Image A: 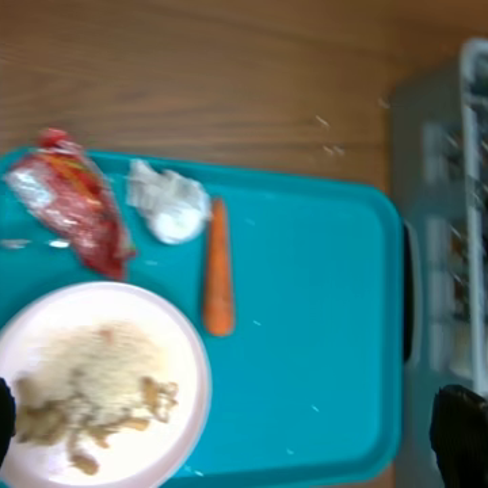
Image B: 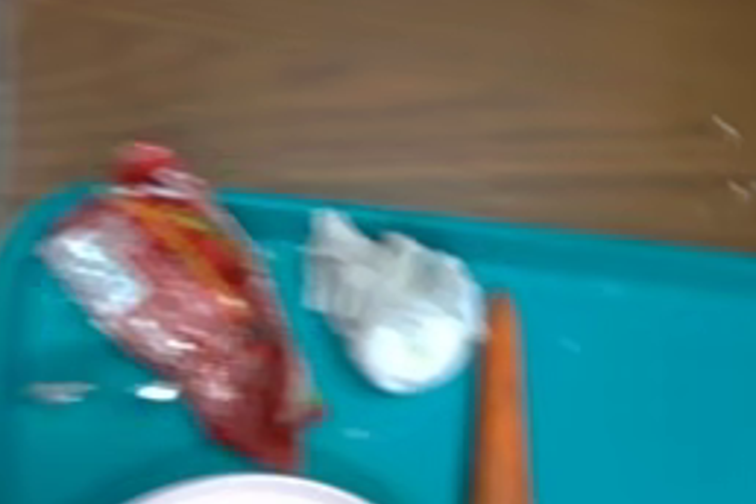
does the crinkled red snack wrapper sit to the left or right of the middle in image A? left
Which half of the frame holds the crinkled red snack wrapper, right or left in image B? left
